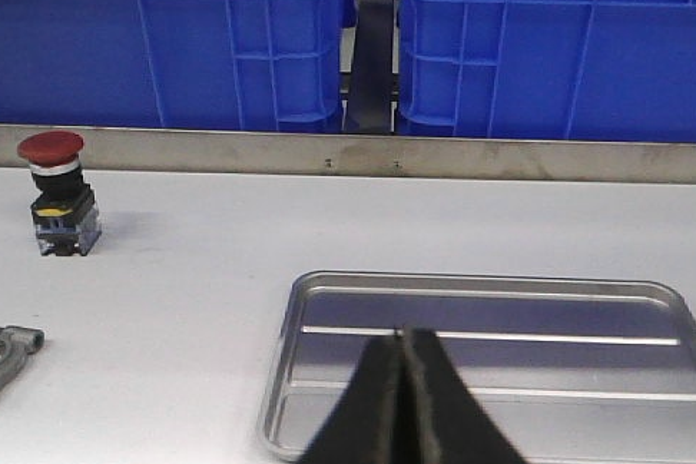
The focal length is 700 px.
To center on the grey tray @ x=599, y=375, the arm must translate right.
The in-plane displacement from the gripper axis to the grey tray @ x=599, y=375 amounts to 4.2 in right and 6.1 in down.
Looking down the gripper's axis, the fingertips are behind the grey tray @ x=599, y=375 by 8.9 in.
